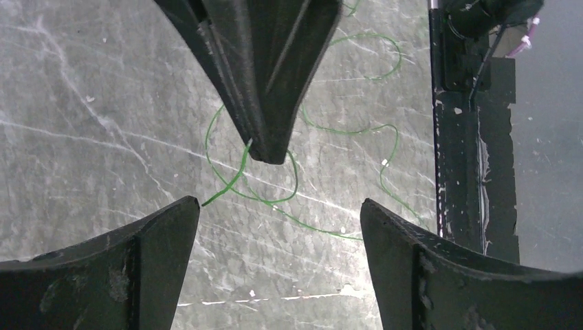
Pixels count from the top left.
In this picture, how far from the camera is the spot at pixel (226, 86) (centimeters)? Relative to the camera, the spot at pixel (226, 86) sits at a depth of 12.0 cm.
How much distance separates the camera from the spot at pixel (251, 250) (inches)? Along the camera's viewing axis, the spot at pixel (251, 250) is 15.0 in out.
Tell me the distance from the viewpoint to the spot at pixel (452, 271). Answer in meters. The distance between the lens and the spot at pixel (452, 271) is 0.065 m.
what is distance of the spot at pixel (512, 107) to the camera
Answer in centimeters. The camera is separated from the spot at pixel (512, 107) by 42.4 cm.
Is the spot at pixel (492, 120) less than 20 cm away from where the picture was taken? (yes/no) no
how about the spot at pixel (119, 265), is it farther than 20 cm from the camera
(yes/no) no
